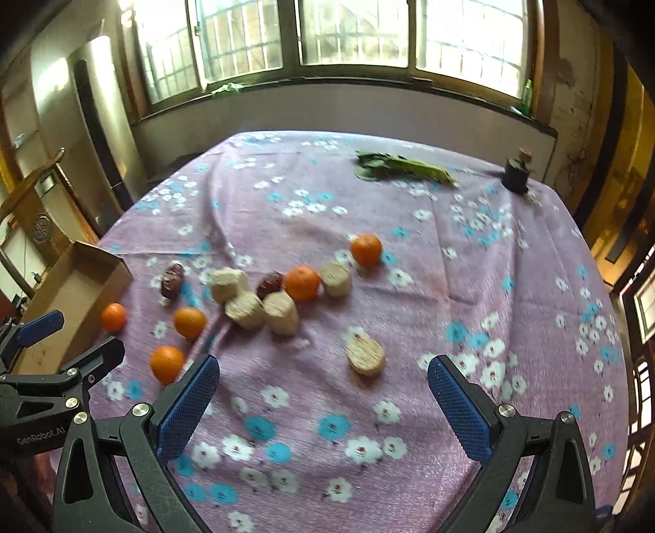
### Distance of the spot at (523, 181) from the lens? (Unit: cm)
35.4 cm

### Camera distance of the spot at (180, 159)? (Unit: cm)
135.8 cm

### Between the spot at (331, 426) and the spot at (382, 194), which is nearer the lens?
The spot at (331, 426)

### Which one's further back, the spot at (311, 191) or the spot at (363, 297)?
The spot at (311, 191)

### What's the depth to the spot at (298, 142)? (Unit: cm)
53.3 cm

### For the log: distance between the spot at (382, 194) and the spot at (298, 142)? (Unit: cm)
30.3 cm

